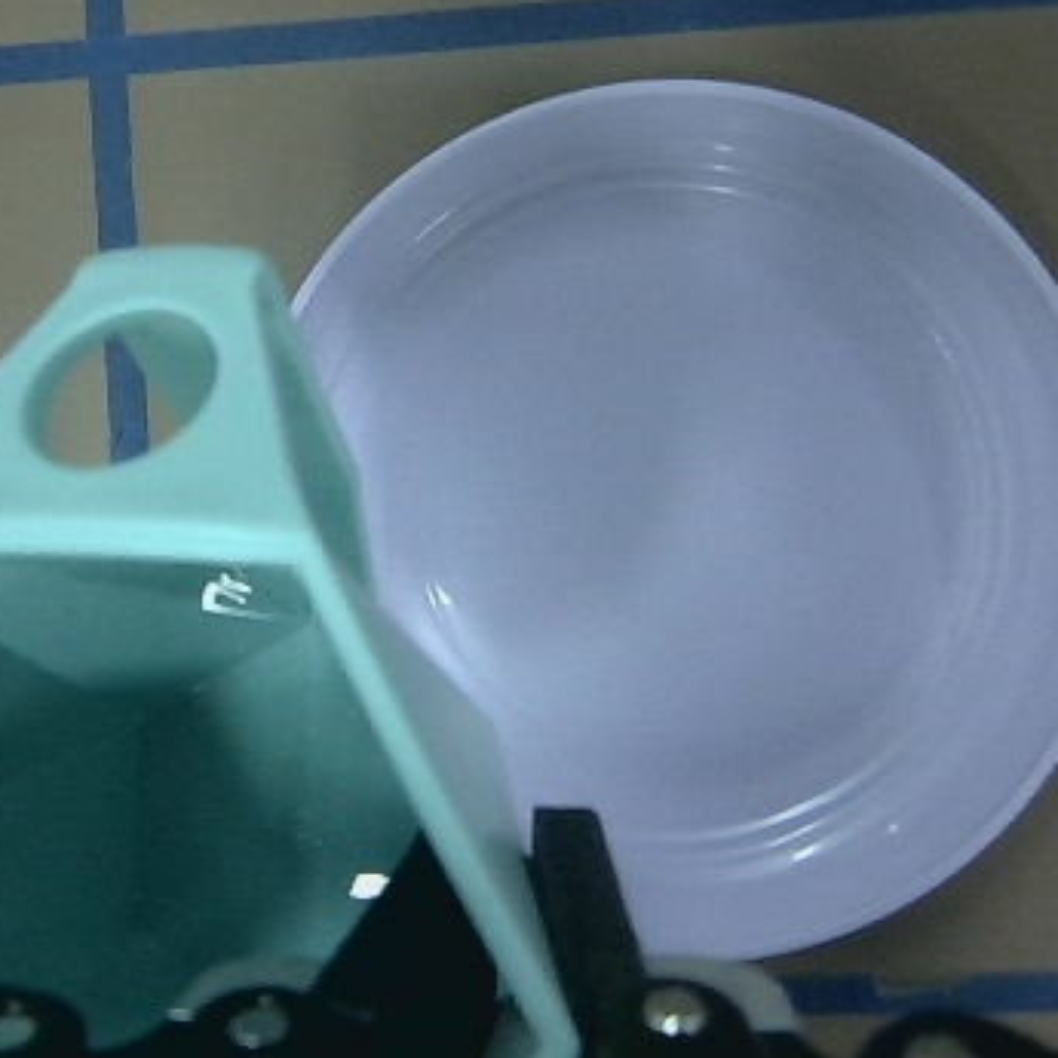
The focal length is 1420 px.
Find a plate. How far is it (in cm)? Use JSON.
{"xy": [728, 421], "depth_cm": 34.2}
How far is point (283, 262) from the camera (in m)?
0.356
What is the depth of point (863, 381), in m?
0.337
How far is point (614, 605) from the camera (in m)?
0.346
